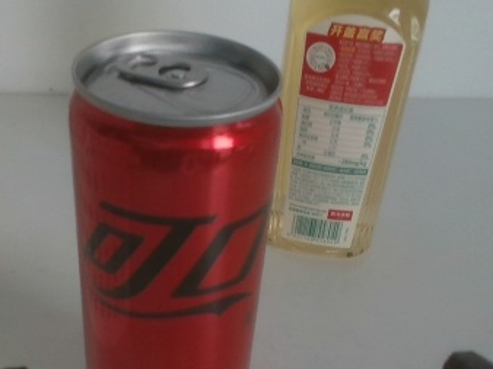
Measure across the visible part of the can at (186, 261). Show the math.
Real size ≈ 5.2 cm
Edges: (79, 261), (263, 261)
Apparent size = 263 - 79 = 184 px
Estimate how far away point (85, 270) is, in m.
0.186
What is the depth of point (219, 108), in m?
0.159
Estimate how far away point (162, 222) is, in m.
0.162
